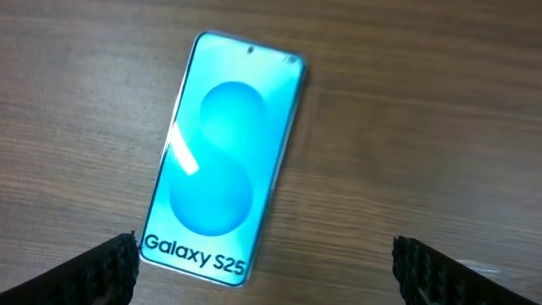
Straight-line distance, gripper fingertips to the phone at 224,152?
a: 84 millimeters b: 49 millimeters c: 142 millimeters

a

